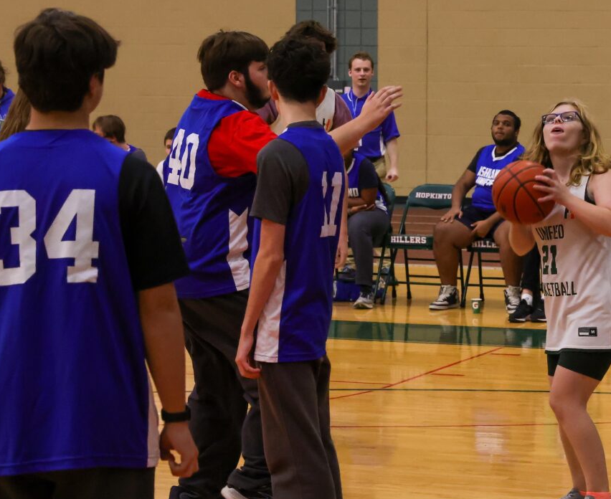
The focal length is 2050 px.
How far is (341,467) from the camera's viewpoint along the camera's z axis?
867cm

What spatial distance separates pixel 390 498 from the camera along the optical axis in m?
7.85

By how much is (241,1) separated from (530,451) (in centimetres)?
1615

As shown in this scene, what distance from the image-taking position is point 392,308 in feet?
56.4

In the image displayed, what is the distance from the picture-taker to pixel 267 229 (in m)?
5.77

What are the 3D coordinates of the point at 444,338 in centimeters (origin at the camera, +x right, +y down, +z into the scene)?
(99, 63, 1453)

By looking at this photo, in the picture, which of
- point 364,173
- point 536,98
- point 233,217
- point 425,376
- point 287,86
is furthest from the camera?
point 536,98

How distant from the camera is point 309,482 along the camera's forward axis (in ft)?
19.2

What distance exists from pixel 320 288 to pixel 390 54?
721 inches

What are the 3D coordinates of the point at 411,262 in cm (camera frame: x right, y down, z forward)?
(114, 14, 2213)

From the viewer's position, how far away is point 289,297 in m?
5.86

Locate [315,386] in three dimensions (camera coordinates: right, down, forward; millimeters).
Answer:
(28, 398, 5978)

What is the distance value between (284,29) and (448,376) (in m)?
12.8

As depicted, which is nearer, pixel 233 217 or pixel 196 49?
pixel 233 217

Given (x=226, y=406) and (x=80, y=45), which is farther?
(x=226, y=406)

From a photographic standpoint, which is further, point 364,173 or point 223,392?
point 364,173

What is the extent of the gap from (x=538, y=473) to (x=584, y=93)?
15.0 meters

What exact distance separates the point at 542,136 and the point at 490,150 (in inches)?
394

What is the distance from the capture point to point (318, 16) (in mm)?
24202

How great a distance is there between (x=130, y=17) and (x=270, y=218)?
19791mm

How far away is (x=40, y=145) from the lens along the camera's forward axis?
12.5 ft

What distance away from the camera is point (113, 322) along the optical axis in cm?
381

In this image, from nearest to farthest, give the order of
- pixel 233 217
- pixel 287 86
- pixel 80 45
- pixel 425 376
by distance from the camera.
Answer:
pixel 80 45, pixel 287 86, pixel 233 217, pixel 425 376
